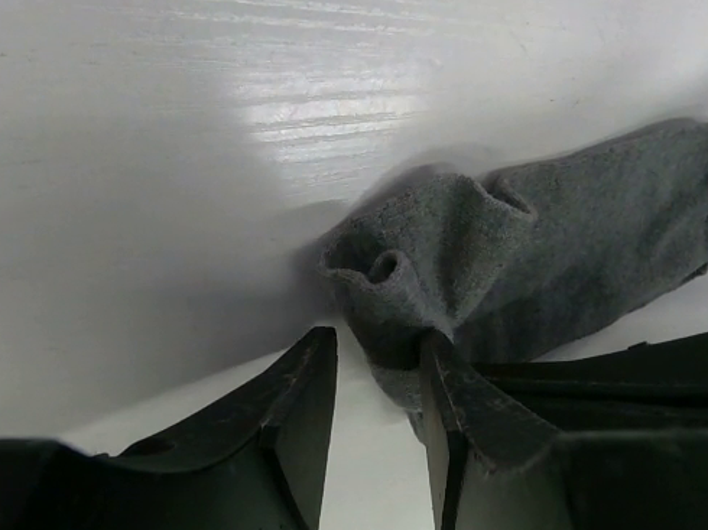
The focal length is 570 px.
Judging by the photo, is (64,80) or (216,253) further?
(216,253)

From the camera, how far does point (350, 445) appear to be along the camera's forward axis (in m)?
0.192

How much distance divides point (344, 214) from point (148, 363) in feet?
0.194

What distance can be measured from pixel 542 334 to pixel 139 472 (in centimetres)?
18.0

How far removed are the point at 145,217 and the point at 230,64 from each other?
0.117 ft

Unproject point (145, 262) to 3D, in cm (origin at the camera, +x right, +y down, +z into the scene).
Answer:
(-4.5, -0.1, 12.5)

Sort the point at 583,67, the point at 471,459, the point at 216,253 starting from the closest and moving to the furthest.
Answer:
the point at 471,459 → the point at 216,253 → the point at 583,67

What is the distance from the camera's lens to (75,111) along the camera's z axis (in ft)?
0.343

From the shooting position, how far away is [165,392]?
145 millimetres

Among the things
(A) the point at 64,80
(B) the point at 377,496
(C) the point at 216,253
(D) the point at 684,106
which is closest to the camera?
(A) the point at 64,80

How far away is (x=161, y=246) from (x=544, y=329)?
0.451 ft

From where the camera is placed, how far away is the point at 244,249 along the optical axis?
0.441 feet

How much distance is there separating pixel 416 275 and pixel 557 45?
0.071 meters

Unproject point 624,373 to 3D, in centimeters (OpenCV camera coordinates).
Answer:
(7.6, 3.0, 15.2)

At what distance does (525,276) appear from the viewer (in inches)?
7.22

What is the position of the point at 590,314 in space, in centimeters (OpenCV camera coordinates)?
(9.0, 1.9, 20.9)

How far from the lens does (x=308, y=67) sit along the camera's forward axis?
0.392ft

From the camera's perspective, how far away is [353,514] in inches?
8.45

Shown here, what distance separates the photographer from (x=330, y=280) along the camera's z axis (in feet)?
0.464

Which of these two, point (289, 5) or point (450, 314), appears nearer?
point (289, 5)

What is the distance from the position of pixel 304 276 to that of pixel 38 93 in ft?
0.228

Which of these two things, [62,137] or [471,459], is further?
[62,137]

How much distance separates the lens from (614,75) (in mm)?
162
